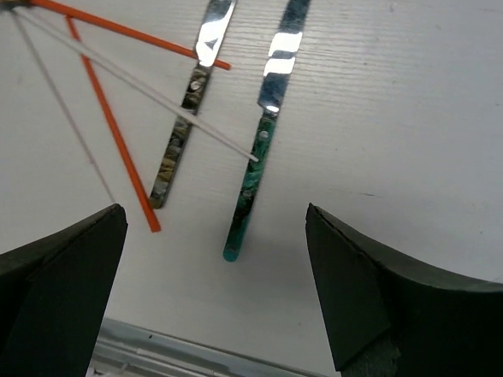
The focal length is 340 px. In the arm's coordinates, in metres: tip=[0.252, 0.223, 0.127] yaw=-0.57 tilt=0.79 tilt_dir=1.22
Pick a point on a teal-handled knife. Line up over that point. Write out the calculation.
Teal-handled knife: pixel (253, 180)
Going straight down, the gripper lands at: (252, 181)
Error right in the picture ≈ 0.001 m
Error up in the picture ≈ 0.001 m
Picture right, in the arm's axes = (cos(yaw), sin(yaw)) = (cos(-0.57), sin(-0.57)) = (0.842, -0.540)
Picture up, in the arm's axes = (-sin(yaw), cos(yaw)) = (0.540, 0.842)
Move = error right · picture right + error up · picture up = 0.001 · (0.842, -0.540) + 0.001 · (0.540, 0.842) = (0.001, 0.000) m
Goal = tip + move = (0.252, 0.223) + (0.001, 0.000) = (0.253, 0.223) m
Length of the move = √(0.001² + 0.000²) = 0.001 m
Already lined up (within 0.02 m)? 0.001 < 0.02, so yes
